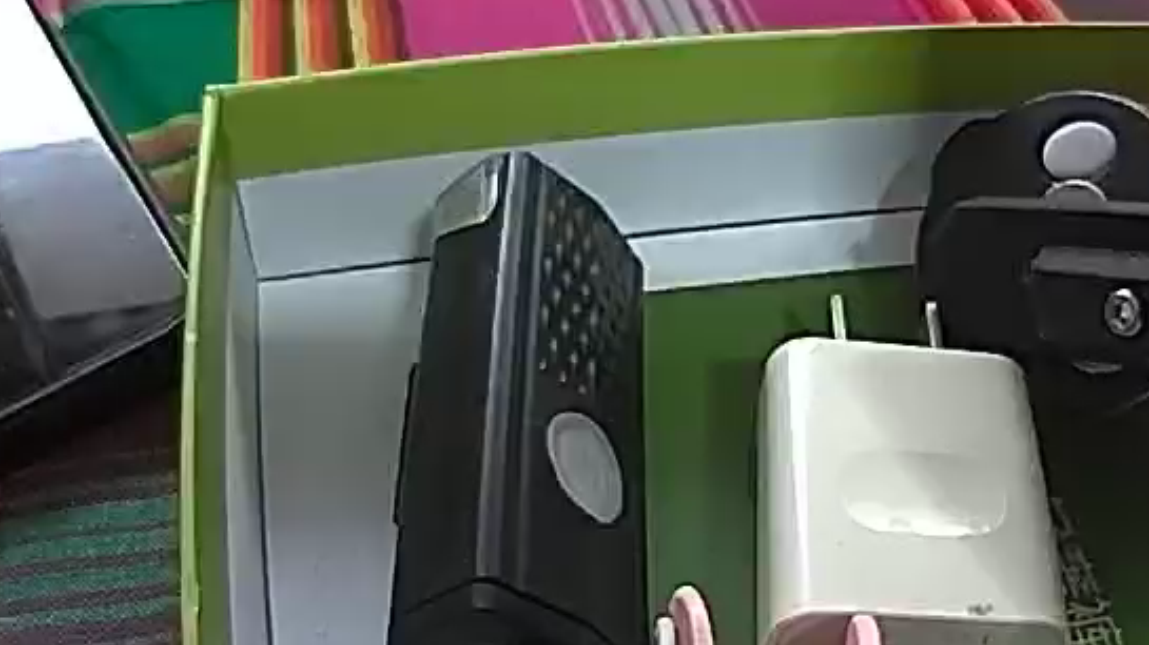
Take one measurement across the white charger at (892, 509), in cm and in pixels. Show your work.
Physical size ≈ 3.2 cm
Edge pixels: (762, 509), (1048, 509)
Size in the image = 1048 − 762 = 286 px
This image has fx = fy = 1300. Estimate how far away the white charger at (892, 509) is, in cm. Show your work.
Depth = focal length × physical size ÷ size in the image = 1300 × 3.2 ÷ 286 = 14.5 cm
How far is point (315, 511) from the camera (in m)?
0.15
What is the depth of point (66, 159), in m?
0.17
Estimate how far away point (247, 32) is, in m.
0.21
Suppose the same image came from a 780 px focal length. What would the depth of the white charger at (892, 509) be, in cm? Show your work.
Depth = focal length × physical size ÷ size in the image = 780 × 3.2 ÷ 286 = 8.7 cm
